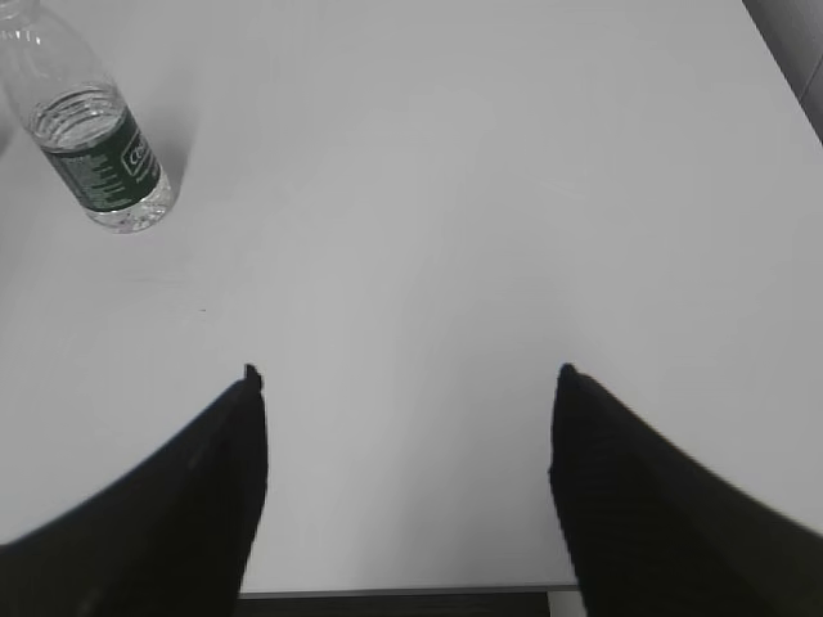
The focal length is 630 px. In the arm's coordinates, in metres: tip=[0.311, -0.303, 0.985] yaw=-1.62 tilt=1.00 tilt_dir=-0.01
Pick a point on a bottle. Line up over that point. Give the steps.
Bottle: at (102, 149)
Going straight down, the gripper lands at: (426, 586)
Gap right in the image ≈ -0.194 m
Gap up in the image ≈ 0.244 m
Image right, in the arm's axes = (cos(yaw), sin(yaw)) = (cos(-1.62), sin(-1.62)) = (-0.049, -0.999)
Image up, in the arm's axes = (-sin(yaw), cos(yaw)) = (0.999, -0.049)
Move = gap right * image right + gap up * image up = -0.194 * (-0.049, -0.999) + 0.244 * (0.999, -0.049) = (0.253, 0.182) m
New position = tip + move = (0.311, -0.303) + (0.253, 0.182) = (0.564, -0.121) m
Length of the move = sqrt(0.253^2 + 0.182^2) = 0.312 m
Already lined up (within 0.02 m)? 0.312 >= 0.02, so no
